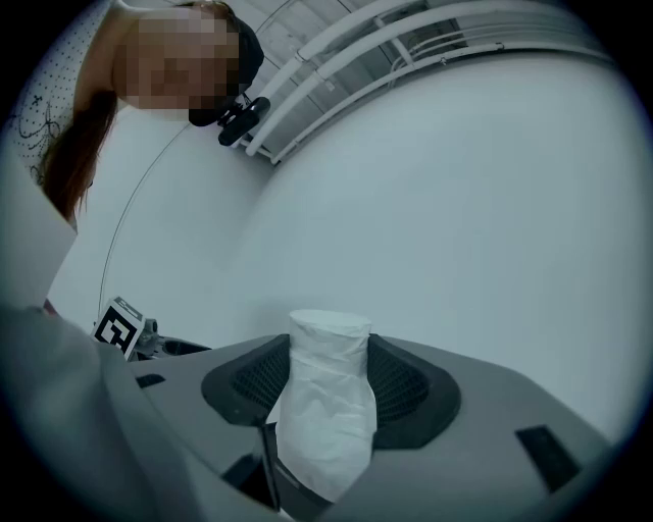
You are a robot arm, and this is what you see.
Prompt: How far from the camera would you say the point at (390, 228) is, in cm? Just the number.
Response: 25.3

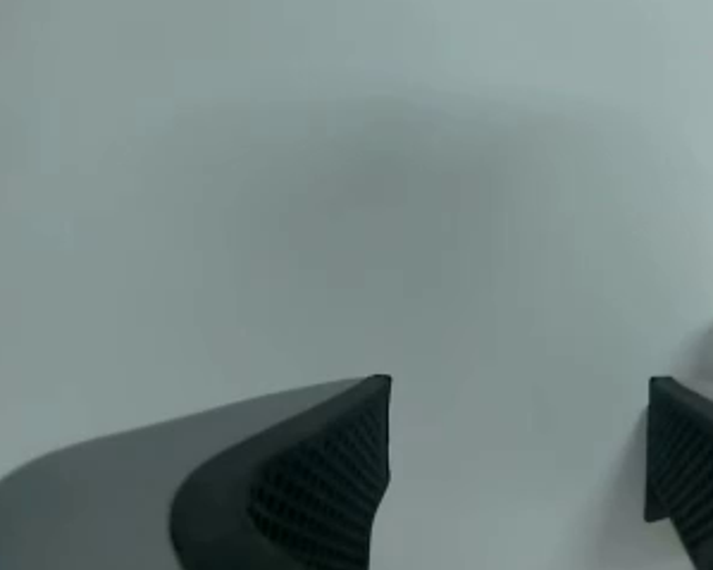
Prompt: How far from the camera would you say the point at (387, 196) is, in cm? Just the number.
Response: 23.8

